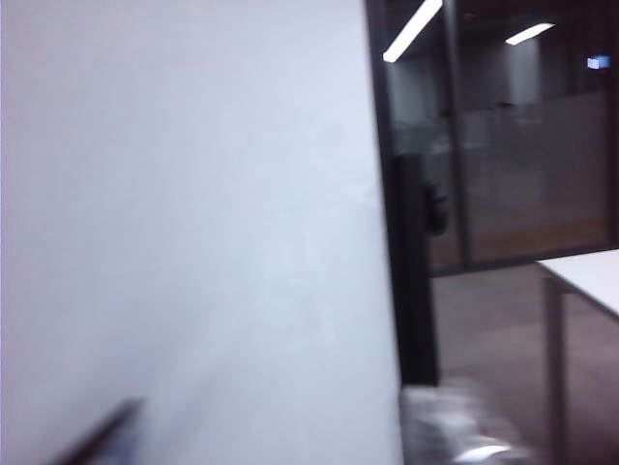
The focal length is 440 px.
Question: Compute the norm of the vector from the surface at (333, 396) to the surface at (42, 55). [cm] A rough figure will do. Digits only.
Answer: 40

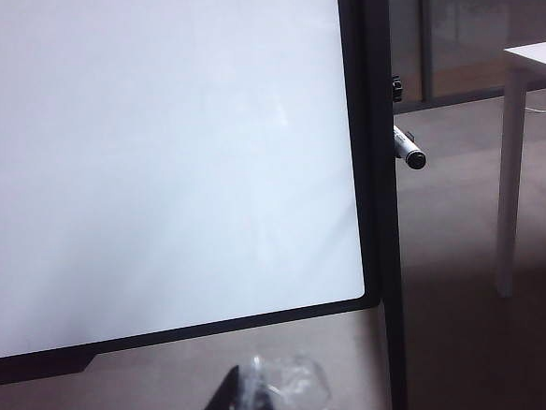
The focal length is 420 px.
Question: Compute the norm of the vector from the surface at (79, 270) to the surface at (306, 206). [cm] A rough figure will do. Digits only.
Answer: 24

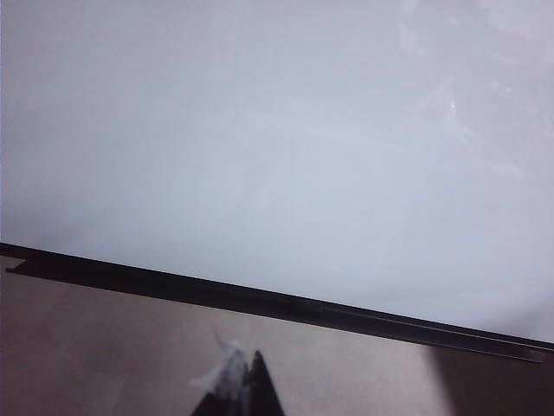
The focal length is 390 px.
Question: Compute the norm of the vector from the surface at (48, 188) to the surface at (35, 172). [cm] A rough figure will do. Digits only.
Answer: 2

